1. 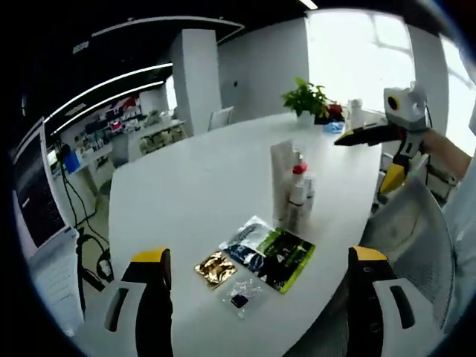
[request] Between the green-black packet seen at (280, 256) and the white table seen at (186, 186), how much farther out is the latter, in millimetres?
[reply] 238 millimeters
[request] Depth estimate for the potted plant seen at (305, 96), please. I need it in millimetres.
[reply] 975 millimeters
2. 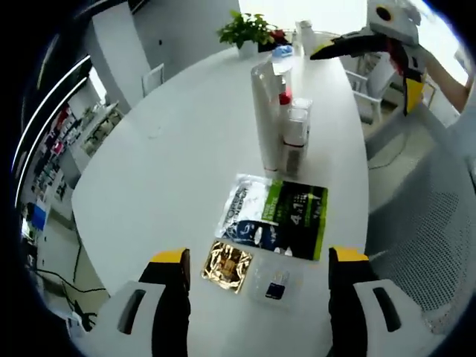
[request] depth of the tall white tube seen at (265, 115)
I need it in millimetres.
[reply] 151 millimeters
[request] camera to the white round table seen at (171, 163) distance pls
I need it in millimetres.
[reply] 329 millimeters
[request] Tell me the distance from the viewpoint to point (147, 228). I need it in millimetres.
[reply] 249 millimeters
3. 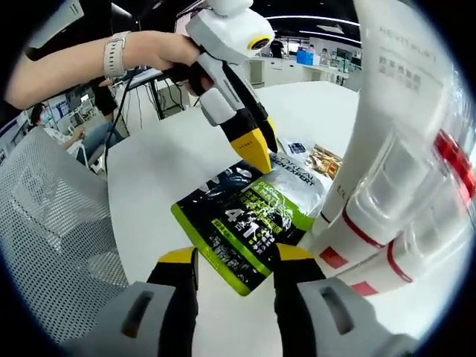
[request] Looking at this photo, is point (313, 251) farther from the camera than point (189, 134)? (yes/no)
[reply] no
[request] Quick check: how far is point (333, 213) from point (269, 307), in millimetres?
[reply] 83 millimeters
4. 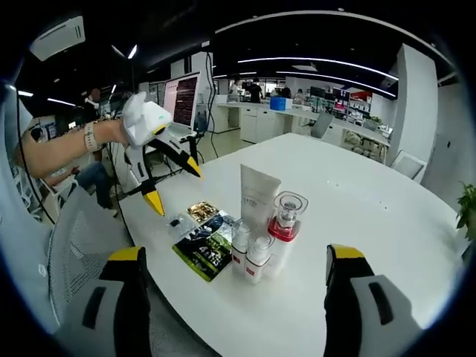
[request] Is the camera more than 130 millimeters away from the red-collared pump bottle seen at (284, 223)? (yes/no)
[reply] yes
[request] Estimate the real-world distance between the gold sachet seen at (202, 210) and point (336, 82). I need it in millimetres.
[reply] 6032 millimeters
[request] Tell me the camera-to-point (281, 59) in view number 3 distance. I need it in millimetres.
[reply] 2337 millimeters
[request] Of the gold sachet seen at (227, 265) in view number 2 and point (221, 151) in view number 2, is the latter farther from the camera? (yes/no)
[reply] yes
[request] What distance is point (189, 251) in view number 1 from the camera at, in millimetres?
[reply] 285 millimeters
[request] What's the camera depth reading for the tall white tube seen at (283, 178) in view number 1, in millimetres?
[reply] 258 millimeters
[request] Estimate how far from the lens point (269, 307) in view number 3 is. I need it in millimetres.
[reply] 84 millimeters
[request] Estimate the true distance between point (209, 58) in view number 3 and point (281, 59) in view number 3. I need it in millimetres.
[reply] 3294 millimeters
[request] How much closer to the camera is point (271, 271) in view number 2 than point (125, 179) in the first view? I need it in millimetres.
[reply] 413 millimeters
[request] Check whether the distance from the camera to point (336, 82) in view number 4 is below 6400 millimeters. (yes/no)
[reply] yes
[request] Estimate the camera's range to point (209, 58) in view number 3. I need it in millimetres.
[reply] 107 millimeters
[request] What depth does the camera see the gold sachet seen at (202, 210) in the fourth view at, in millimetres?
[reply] 390 millimeters
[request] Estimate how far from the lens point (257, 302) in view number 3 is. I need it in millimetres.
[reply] 88 millimeters
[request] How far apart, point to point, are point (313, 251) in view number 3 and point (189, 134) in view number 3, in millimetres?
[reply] 256 millimeters
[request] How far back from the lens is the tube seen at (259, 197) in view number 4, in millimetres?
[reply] 192 millimeters
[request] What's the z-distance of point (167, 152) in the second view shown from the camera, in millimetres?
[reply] 355 millimeters
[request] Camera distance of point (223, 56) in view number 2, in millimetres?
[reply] 963 millimeters
